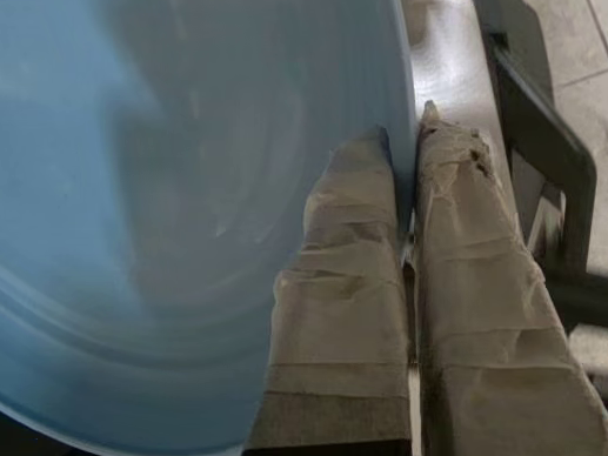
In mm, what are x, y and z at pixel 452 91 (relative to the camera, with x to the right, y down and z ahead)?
(92, -85, 459)

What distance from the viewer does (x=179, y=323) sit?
0.196 m

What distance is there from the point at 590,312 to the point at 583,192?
242mm

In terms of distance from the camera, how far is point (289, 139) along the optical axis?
0.159 metres

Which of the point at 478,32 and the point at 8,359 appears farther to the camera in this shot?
the point at 478,32

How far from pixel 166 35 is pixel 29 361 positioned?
9.7 centimetres

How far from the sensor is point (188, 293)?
193 millimetres

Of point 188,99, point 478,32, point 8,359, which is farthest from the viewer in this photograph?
point 478,32

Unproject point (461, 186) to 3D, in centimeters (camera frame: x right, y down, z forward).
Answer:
(2.3, -0.6, 11.0)

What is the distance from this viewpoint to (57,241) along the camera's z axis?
0.207 m

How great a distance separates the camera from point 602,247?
0.717m

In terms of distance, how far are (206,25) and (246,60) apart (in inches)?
0.46

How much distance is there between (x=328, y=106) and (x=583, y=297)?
146 mm

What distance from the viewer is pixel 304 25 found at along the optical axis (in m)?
0.142

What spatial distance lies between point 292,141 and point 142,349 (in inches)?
2.99

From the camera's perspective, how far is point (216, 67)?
0.163m

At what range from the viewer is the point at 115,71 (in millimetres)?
179

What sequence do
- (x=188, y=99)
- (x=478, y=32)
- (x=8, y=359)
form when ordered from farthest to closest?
(x=478, y=32)
(x=8, y=359)
(x=188, y=99)

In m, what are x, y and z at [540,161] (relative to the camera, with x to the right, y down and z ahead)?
(0.151, -0.042, 0.473)

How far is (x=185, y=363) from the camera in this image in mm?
194

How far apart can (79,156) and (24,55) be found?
0.028 m

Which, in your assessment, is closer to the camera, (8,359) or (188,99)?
(188,99)
